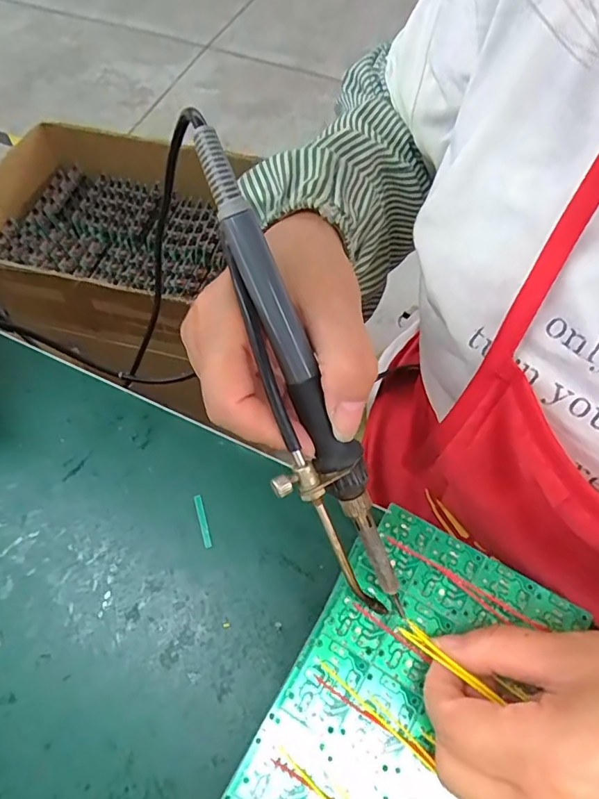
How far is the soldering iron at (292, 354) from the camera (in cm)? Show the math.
Edges: (188, 109), (399, 608)
Actual size parallel to the image plane ≈ 21.8 cm
Size in pixels = √((399 − 188)² + (608 − 109)²) = 542 px
Focal length ≈ 520 px
Depth = focal length × actual size ÷ size in pixels = 520 × 21.8 ÷ 542 = 20.9 cm
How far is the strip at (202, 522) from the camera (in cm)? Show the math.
Edges: (197, 495), (209, 549)
Actual size parallel to the image plane ≈ 3.6 cm
Size in pixels = √((209 − 197)² + (549 − 495)²) = 55 px
Depth = focal length × actual size ÷ size in pixels = 520 × 3.6 ÷ 55 = 34.0 cm
